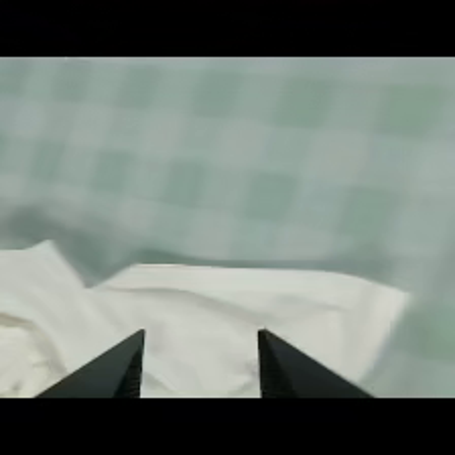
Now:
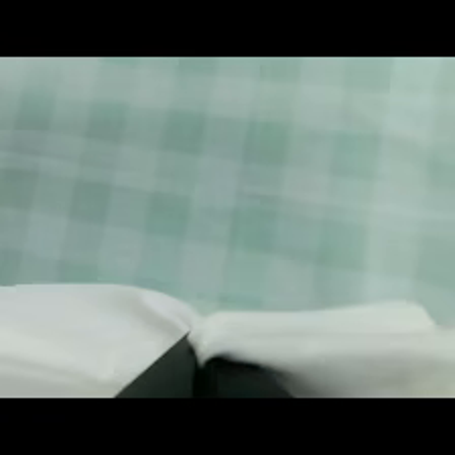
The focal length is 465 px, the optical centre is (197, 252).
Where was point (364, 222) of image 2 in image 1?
out of view
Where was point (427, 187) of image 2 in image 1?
out of view
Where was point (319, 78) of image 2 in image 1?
out of view
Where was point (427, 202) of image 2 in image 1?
out of view
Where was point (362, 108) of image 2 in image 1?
out of view
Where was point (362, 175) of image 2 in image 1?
out of view
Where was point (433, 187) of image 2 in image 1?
out of view
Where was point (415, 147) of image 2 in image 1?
out of view
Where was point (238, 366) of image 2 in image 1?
on the gripper
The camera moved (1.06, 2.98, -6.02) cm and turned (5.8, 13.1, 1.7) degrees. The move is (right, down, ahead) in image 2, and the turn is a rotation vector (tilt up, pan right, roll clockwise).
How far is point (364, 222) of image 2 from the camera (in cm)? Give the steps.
Same point in image 1: out of view, so can't triangulate
Estimated depth ~ 40.8 cm
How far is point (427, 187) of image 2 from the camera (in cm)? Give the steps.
Same point in image 1: out of view, so can't triangulate
Estimated depth ~ 40.1 cm
